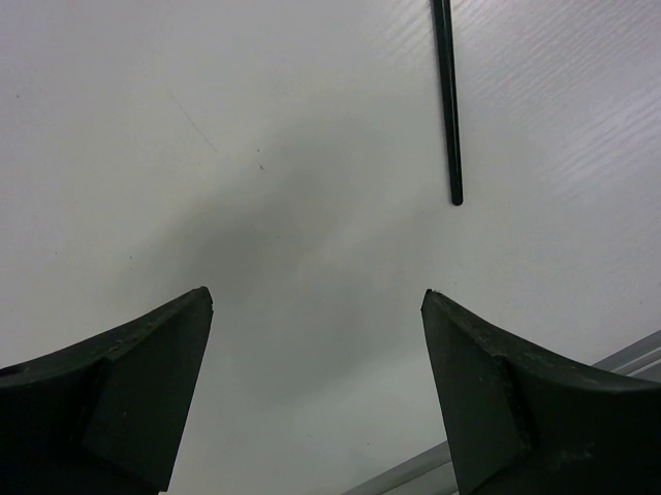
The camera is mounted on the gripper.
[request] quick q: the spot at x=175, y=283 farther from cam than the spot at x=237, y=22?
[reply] yes
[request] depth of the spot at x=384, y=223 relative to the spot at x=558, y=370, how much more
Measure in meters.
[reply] 0.139 m
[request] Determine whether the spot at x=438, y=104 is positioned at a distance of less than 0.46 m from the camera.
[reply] yes
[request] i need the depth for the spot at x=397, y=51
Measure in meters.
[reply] 0.184 m
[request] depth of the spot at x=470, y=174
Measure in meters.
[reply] 0.201 m
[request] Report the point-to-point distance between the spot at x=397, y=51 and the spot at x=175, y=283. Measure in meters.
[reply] 0.177 m
